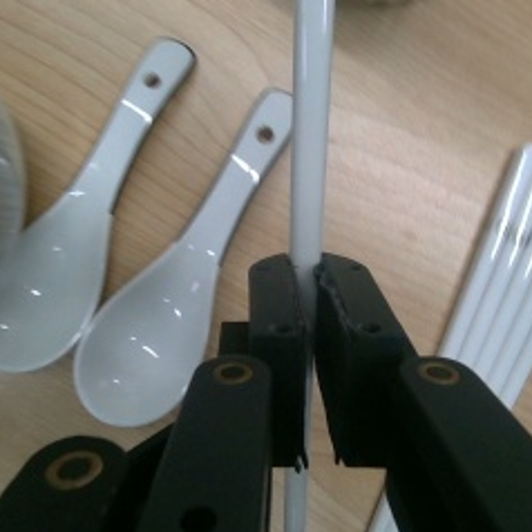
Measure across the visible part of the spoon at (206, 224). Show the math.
Physical span ≈ 13.4 cm
Edges: (103, 421), (276, 92)
Apparent span = sqrt((276 - 103)^2 + (421 - 92)^2) = 372 px
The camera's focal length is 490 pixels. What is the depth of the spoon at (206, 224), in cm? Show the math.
Distance = focal length * physical span / apparent span = 490 * 13.4 / 372 = 17.7 cm
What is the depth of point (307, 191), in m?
0.09
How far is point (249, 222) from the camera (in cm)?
18.9
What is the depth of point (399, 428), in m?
0.07
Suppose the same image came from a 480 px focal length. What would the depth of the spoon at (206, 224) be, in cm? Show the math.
Distance = focal length * physical span / apparent span = 480 * 13.4 / 372 = 17.3 cm
